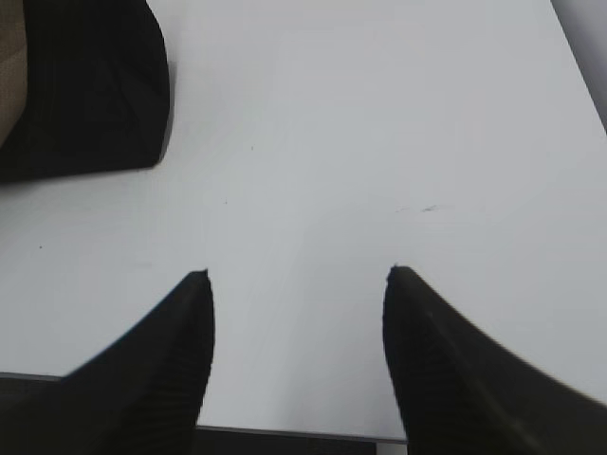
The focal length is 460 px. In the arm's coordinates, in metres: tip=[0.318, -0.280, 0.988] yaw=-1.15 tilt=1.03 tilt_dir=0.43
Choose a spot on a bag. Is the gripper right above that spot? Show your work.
Bag: pixel (90, 85)
Where the gripper would land: (305, 441)
Error right in the image: about -0.160 m
Error up in the image: about 0.239 m
Image right, in the arm's axes = (cos(yaw), sin(yaw)) = (cos(-1.15), sin(-1.15)) = (0.408, -0.913)
Image up, in the arm's axes = (-sin(yaw), cos(yaw)) = (0.913, 0.408)
Move = error right * image right + error up * image up = -0.160 * (0.408, -0.913) + 0.239 * (0.913, 0.408) = (0.153, 0.244) m
Target = tip + move = (0.318, -0.280) + (0.153, 0.244) = (0.471, -0.036) m
Length of the move = sqrt(0.153^2 + 0.244^2) = 0.288 m
Lined up (within 0.02 m)? 0.288 >= 0.02, so no
